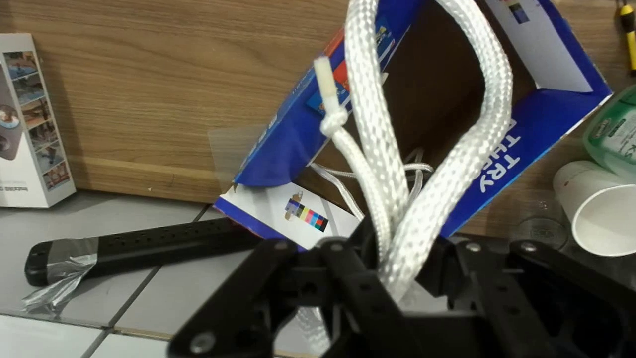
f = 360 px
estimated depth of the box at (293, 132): 29 centimetres
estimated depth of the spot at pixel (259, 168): 30 centimetres
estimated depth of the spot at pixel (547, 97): 29 centimetres
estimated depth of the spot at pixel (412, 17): 31 centimetres
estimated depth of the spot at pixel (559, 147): 49 centimetres
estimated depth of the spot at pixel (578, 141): 49 centimetres
